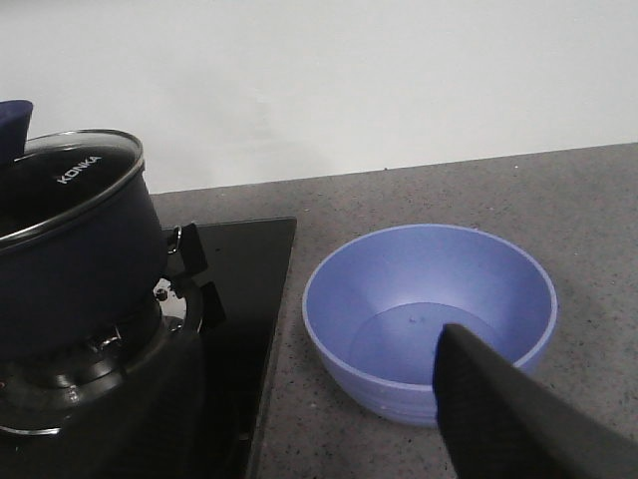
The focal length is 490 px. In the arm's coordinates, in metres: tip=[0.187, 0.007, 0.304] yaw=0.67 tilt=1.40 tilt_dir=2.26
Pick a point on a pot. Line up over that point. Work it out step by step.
Pot: at (83, 243)
Going straight down, the gripper lands: below the image
Offset right in the image ≈ -0.148 m
Offset up in the image ≈ 0.164 m
Image right, in the arm's axes = (cos(yaw), sin(yaw)) = (cos(0.67), sin(0.67)) = (0.784, 0.621)
Image up, in the arm's axes = (-sin(yaw), cos(yaw)) = (-0.621, 0.784)
Move = offset right × image right + offset up × image up = -0.148 × (0.784, 0.621) + 0.164 × (-0.621, 0.784) = (-0.218, 0.037) m
Goal = tip + move = (0.187, 0.007) + (-0.218, 0.037) = (-0.031, 0.044) m
Length of the move = √((-0.218)² + 0.037²) = 0.221 m
Lined up already (within 0.02 m)? 0.221 ≥ 0.02, so no
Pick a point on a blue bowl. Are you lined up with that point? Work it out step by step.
Blue bowl: at (382, 296)
Going straight down, the gripper lands: below the image
Offset right in the image ≈ 0.023 m
Offset up in the image ≈ 0.210 m
Image right, in the arm's axes = (cos(yaw), sin(yaw)) = (cos(0.67), sin(0.67)) = (0.784, 0.621)
Image up, in the arm's axes = (-sin(yaw), cos(yaw)) = (-0.621, 0.784)
Move = offset right × image right + offset up × image up = 0.023 × (0.784, 0.621) + 0.210 × (-0.621, 0.784) = (-0.112, 0.179) m
Goal = tip + move = (0.187, 0.007) + (-0.112, 0.179) = (0.075, 0.186) m
Length of the move = √((-0.112)² + 0.179²) = 0.211 m
Lined up (within 0.02 m)? 0.211 ≥ 0.02, so no
